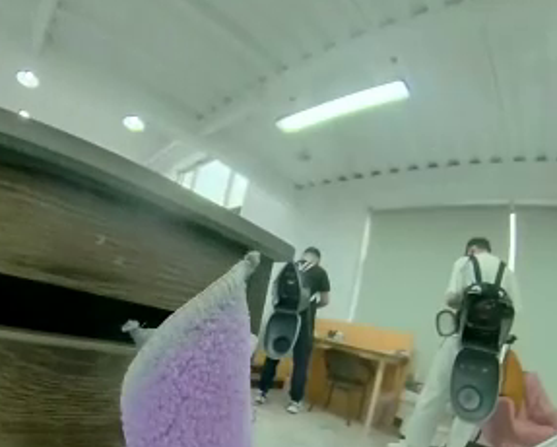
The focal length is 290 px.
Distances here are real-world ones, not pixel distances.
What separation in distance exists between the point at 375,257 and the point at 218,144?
2.45 m

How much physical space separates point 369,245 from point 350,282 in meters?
0.56

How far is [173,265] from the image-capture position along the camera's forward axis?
0.16 meters

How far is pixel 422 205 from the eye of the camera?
3790 millimetres

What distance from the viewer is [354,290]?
12.544 feet

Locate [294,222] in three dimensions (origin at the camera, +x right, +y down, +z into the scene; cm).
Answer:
(24.2, -1.7, 475.5)

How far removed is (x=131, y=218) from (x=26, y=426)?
0.12 meters

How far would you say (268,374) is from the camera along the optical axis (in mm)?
2482

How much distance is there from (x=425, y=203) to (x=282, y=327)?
2486mm

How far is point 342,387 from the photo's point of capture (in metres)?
2.74

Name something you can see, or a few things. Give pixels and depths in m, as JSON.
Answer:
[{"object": "cloth", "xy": [195, 446], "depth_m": 0.049}]

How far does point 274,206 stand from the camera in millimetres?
5082

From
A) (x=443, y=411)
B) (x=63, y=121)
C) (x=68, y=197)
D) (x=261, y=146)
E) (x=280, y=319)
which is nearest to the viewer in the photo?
(x=68, y=197)

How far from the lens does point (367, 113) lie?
3149mm

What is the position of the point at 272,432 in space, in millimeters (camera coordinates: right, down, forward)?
(27, 1470, 1770)

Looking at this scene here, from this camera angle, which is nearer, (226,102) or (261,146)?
(226,102)

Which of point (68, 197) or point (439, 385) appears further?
point (439, 385)

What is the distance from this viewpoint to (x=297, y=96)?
3.06m
